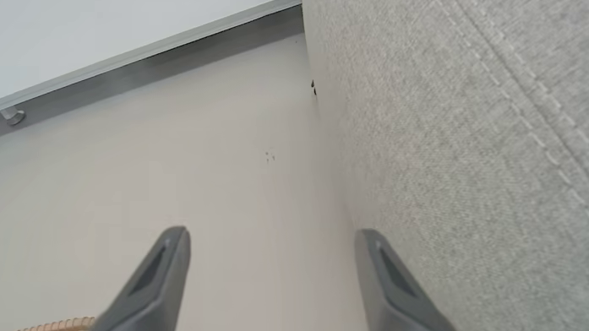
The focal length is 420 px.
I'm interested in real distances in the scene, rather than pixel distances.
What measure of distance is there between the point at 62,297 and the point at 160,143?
0.870ft

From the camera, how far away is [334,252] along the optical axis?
46.7 centimetres

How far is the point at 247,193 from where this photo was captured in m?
0.543

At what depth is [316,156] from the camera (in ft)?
1.832

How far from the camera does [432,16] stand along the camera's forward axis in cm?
16.9

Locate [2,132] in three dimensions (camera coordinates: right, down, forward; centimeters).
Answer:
(-56.5, -6.6, 75.9)

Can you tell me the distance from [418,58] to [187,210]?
436 mm

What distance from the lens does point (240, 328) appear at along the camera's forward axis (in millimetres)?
431

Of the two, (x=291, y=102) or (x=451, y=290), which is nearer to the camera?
(x=451, y=290)

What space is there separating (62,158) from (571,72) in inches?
28.41

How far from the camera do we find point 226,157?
0.593m

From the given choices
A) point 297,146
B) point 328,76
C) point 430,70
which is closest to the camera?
point 430,70

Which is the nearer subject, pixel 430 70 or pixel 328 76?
pixel 430 70

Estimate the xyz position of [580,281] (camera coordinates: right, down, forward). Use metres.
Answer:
(0.069, 0.028, 0.104)

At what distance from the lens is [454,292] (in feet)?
0.460

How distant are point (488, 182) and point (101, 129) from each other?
692 millimetres

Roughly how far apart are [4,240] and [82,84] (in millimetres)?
347

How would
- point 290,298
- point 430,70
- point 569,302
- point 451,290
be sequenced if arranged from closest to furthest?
point 569,302, point 451,290, point 430,70, point 290,298

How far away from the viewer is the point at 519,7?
142 mm

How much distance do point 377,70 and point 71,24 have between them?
1.969 ft

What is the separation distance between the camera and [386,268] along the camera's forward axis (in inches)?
3.74

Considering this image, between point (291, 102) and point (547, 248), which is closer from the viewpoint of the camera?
point (547, 248)

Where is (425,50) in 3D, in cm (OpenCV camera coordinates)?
(4.9, -4.3, 16.7)
